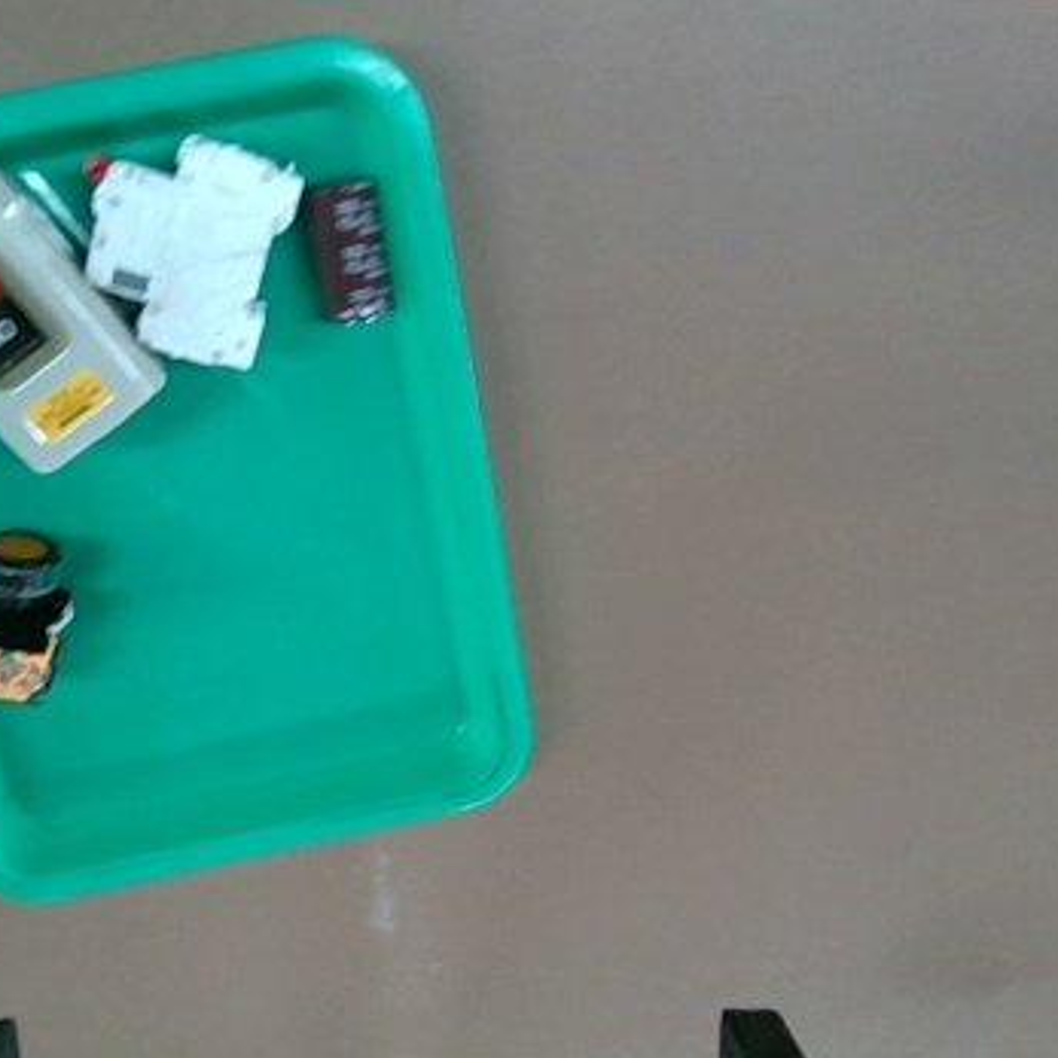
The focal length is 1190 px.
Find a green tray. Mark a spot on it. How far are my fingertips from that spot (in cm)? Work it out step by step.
Where the fingertips would meet: pixel (377, 1036), depth ≈ 16.4 cm
Green tray: pixel (291, 669), depth ≈ 53.8 cm
Ahead = object depth - fingertip depth = 53.8 - 16.4 = 37.4 cm
Right of the fingertips ≈ -6.3 cm
Down from the fingertips ≈ -2.6 cm
Distance = √(ahead² + right² + down²) = √(37.4² + (-6.3)² + (-2.6)²) = 38.0 cm
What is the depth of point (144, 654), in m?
0.53
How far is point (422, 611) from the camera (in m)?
0.54
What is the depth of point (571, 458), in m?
0.52
